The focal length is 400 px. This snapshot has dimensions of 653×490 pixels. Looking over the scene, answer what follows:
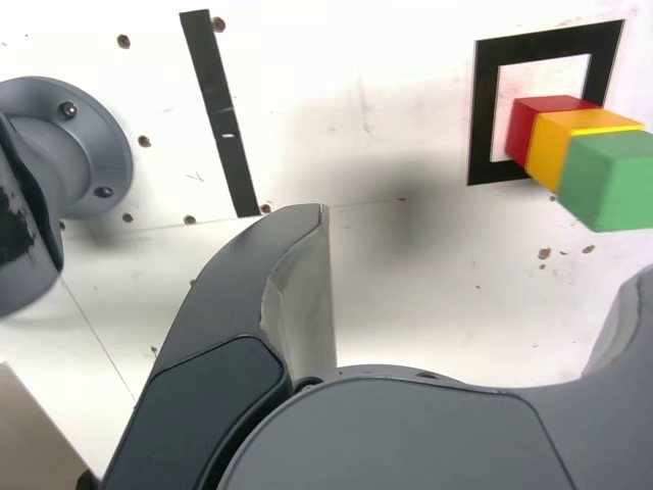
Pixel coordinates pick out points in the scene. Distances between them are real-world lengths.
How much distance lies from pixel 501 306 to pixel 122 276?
36.1cm

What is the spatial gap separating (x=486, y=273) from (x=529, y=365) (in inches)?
5.91

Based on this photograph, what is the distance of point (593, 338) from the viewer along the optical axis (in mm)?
418

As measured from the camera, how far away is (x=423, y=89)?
0.281m

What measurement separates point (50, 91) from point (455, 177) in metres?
0.297

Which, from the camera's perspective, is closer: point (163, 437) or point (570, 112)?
point (163, 437)

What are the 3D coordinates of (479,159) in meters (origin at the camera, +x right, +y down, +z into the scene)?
(0.122, -0.067, 0.310)

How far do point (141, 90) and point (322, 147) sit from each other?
0.134 metres

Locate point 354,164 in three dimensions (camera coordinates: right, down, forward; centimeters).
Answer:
(2.4, -6.3, 31.0)

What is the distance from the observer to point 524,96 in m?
0.285

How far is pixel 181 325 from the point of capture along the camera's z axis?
8.0cm

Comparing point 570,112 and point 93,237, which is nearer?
point 570,112

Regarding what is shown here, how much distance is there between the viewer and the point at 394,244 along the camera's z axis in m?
0.350

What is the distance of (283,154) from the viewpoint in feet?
0.997

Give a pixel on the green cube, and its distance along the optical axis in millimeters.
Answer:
(611, 180), 193 millimeters

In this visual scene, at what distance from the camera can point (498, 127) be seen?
29.6 cm

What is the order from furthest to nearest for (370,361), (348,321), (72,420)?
1. (72,420)
2. (370,361)
3. (348,321)

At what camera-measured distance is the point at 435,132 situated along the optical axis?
29.8 cm
